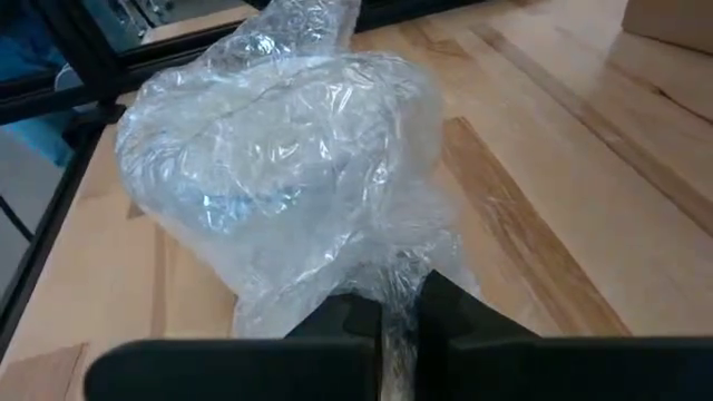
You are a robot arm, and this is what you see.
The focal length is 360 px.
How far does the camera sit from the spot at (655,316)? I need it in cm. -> 16.5
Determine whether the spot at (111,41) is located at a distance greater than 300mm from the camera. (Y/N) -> Y
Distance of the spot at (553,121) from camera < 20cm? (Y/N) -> N
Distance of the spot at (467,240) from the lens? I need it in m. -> 0.209
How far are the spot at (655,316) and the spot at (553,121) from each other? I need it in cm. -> 15.0
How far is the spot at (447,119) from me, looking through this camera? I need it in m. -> 0.286
